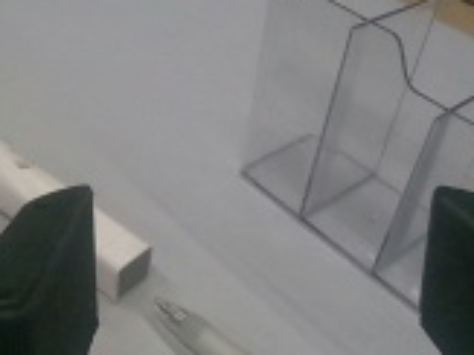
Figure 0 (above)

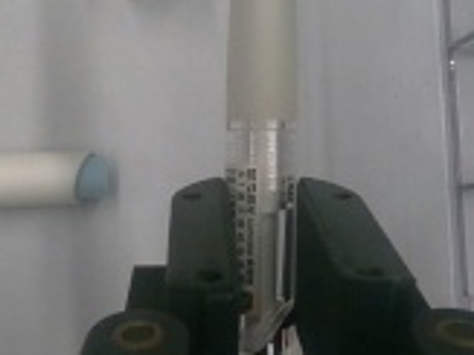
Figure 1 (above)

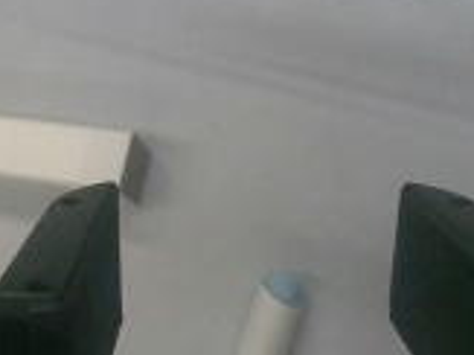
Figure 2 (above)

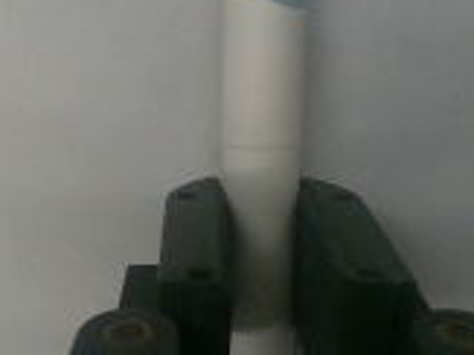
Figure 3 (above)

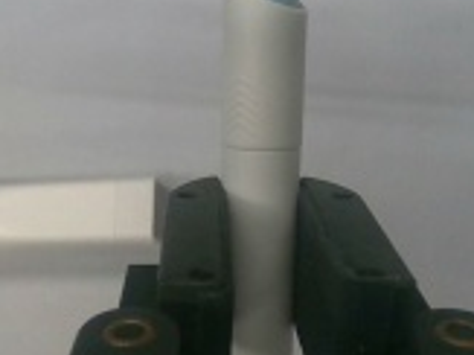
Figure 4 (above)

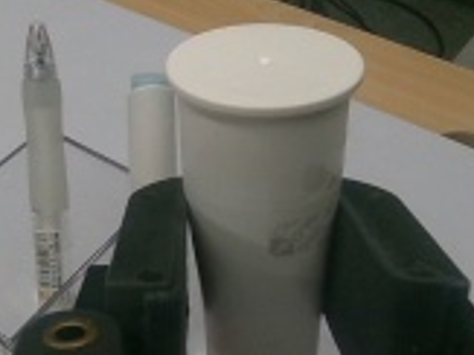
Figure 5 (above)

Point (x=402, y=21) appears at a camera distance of 176 cm.
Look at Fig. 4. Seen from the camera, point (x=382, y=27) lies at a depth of 20 cm.
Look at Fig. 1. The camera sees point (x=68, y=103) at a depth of 16 cm.
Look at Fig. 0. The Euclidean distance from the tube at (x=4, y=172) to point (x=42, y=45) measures 15 cm.
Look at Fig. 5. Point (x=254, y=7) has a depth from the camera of 48 cm.
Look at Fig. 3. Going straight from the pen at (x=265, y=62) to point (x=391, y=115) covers 3 cm.
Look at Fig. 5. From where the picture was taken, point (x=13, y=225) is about 19 cm away.
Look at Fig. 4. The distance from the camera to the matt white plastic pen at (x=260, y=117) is 8 cm.
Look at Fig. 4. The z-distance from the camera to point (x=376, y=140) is 19 cm.
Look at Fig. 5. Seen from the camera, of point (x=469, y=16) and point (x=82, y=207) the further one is point (x=469, y=16).
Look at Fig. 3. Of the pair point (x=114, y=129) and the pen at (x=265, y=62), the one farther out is point (x=114, y=129).
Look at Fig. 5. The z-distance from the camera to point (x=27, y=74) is 18 cm.
